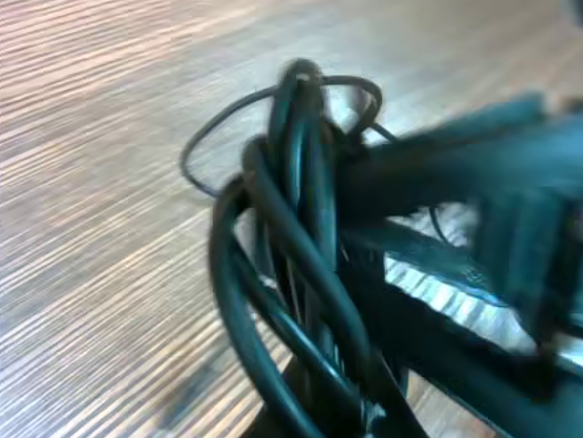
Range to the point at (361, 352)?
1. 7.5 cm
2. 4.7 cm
1
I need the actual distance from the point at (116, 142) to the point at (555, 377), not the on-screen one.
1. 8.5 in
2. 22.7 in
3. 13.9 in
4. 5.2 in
1
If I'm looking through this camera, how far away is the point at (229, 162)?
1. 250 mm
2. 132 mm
1
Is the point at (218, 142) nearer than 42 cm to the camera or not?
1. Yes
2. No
1
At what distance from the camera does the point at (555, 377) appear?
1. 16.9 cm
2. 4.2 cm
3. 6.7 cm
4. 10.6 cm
3
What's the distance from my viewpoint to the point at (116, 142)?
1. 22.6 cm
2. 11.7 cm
1
